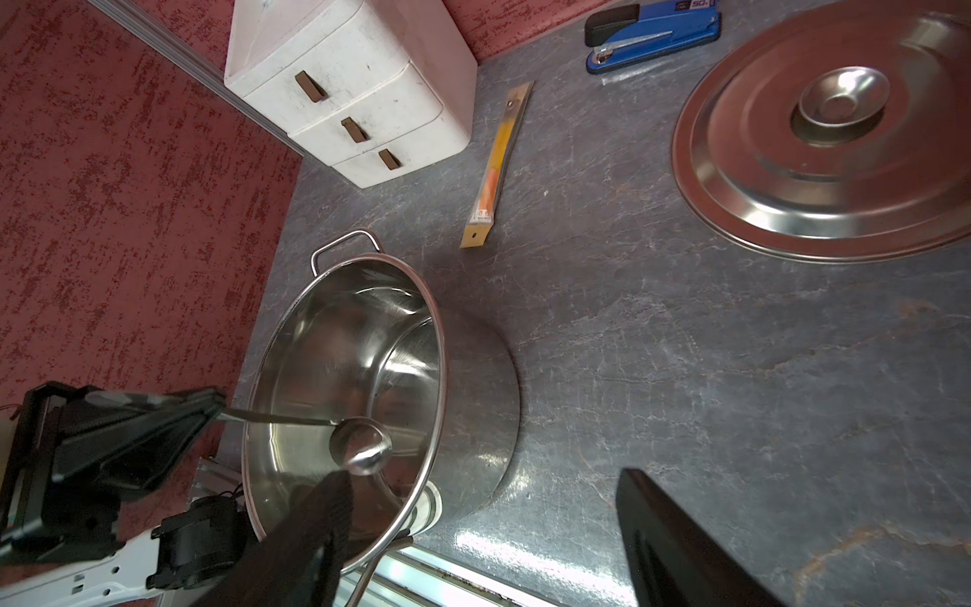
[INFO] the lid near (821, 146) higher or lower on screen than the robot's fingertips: higher
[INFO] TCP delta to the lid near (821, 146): 0.307 m right / 0.066 m up / 0.273 m forward
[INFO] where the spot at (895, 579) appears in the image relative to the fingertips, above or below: below
